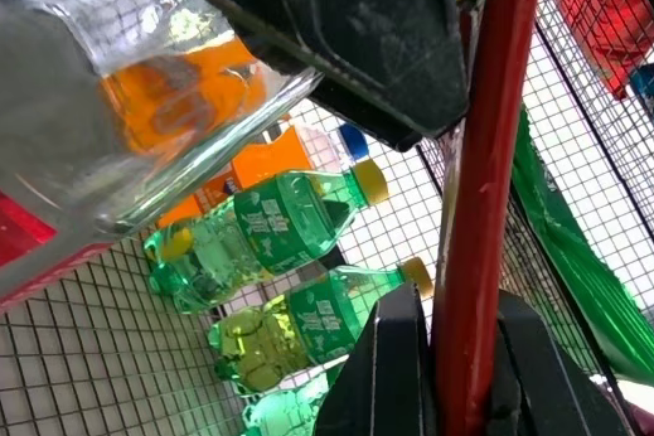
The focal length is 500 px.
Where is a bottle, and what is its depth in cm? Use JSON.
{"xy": [279, 224], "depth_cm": 30.1}
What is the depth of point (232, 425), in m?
0.326
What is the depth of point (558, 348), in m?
0.074
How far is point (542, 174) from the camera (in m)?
0.208
